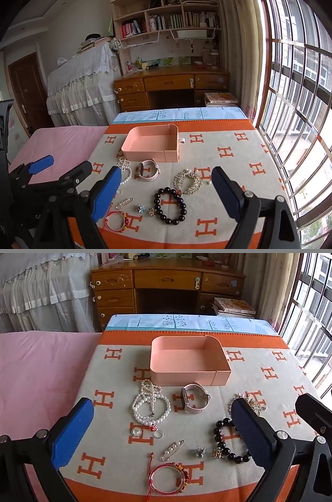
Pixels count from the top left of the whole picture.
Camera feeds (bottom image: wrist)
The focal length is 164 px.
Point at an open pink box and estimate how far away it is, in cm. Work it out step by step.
Location: (189, 363)
Edge pixels: (150, 361), (227, 360)
Size in the image = √((227 − 150)² + (361 − 360)²) = 77 px
True size ≈ 19.2 cm
Depth = focal length × true size / size in the image = 164 × 19.2 / 77 = 40.9 cm
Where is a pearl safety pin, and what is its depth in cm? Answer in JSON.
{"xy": [172, 450], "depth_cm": 25.2}
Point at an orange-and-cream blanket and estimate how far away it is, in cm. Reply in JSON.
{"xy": [254, 375], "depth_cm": 38.0}
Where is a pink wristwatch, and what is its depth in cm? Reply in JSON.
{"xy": [195, 398], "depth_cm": 33.7}
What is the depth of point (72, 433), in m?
0.077
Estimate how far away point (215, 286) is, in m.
1.093
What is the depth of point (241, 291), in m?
1.092
